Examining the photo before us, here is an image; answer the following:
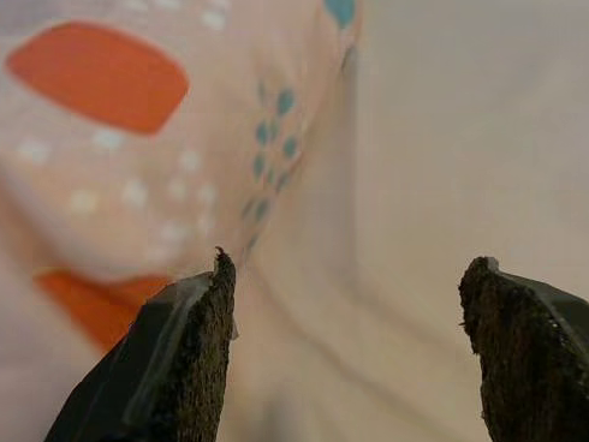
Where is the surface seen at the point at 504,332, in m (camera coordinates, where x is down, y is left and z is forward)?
(0.020, -0.038, 0.088)

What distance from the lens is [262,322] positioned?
0.263 meters

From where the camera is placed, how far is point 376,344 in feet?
0.814

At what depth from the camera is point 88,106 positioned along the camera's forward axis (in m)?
0.165

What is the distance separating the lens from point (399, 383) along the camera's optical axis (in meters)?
0.233

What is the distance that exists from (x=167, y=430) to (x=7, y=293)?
63mm

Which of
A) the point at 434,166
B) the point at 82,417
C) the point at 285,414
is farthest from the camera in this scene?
the point at 434,166

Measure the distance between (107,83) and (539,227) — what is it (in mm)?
246

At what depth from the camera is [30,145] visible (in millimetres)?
140

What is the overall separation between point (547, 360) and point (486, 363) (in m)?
0.025

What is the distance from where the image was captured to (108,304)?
134 mm

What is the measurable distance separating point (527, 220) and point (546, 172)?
49 millimetres

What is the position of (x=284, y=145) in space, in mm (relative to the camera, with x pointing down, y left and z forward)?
(-43, 6, 285)

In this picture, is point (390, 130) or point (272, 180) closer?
point (272, 180)

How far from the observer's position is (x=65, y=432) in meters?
0.062

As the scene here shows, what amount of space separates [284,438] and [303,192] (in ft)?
0.520

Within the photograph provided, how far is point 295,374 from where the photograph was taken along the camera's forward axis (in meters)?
0.242

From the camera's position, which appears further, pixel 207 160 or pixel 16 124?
pixel 207 160

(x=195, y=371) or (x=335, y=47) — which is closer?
(x=195, y=371)

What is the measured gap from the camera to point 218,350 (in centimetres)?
9.6

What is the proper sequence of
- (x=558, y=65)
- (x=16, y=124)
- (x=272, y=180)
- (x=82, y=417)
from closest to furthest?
1. (x=82, y=417)
2. (x=16, y=124)
3. (x=272, y=180)
4. (x=558, y=65)

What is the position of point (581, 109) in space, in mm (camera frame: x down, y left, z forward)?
(-82, -212, 365)

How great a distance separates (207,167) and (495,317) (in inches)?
5.08
